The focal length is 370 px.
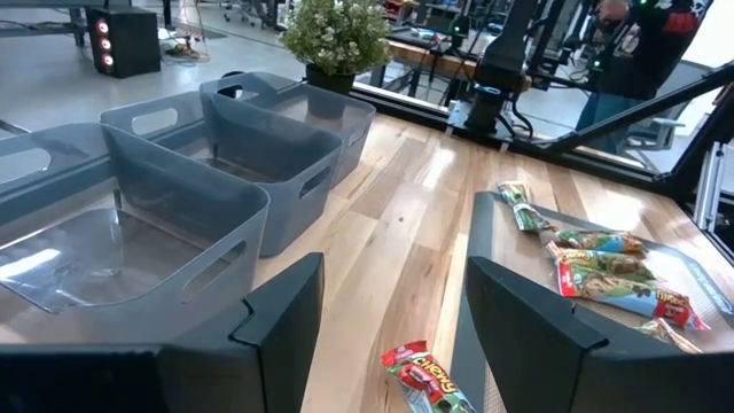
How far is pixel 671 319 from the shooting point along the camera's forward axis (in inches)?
13.92

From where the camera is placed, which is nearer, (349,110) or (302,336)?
(302,336)

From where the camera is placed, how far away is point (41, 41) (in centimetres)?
298.4

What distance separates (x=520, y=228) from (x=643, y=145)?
3.09 metres

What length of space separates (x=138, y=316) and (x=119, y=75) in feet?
10.12

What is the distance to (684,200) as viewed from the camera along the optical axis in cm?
62.7

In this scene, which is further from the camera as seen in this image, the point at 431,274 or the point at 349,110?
the point at 349,110

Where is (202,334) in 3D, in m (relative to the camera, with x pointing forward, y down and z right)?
(0.060, 0.020, -0.027)

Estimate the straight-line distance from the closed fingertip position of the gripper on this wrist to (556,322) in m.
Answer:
0.05

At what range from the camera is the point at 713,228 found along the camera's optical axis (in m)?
0.52

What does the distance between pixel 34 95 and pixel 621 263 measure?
9.506ft

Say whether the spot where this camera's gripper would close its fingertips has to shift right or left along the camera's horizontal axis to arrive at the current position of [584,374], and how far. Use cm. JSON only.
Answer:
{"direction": "right", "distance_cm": 2.6}

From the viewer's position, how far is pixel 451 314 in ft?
1.03

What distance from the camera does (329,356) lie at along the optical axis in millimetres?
259

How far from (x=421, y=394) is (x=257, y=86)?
0.45 m

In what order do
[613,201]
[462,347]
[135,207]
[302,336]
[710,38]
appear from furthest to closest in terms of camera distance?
1. [710,38]
2. [613,201]
3. [135,207]
4. [462,347]
5. [302,336]

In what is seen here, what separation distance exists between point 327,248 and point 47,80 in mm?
2946

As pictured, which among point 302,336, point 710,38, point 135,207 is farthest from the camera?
point 710,38

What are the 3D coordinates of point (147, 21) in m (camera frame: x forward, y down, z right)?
(2.601, -1.337, -1.577)

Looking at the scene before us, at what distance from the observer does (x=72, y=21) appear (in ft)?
8.74

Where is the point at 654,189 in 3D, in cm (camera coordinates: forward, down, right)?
(64.3, -3.5, 49.7)

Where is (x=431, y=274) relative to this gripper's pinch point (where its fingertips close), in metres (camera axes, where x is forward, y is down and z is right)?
(0.245, 0.043, 0.049)

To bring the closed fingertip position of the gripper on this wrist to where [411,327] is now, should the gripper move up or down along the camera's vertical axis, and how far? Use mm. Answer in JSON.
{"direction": "down", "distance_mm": 74}

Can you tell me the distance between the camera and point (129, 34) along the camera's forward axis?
2544mm

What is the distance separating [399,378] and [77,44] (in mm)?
4015

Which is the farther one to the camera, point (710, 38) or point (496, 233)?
point (710, 38)

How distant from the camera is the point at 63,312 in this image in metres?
0.17
